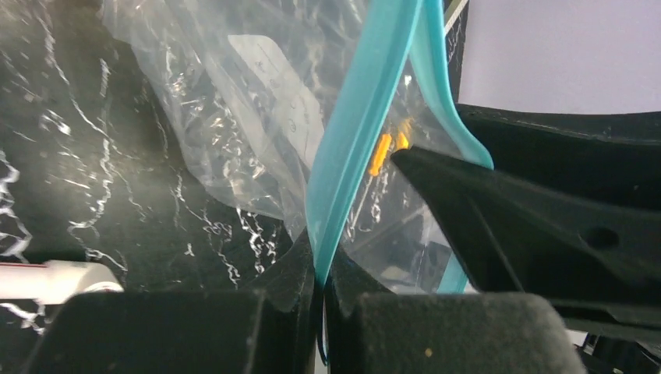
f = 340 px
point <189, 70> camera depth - 30 cm
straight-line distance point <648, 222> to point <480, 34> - 69 cm
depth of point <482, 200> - 13 cm
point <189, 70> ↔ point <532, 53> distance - 63 cm
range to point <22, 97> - 23 cm
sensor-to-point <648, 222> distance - 10 cm
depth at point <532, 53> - 62 cm
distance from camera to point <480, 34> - 67 cm
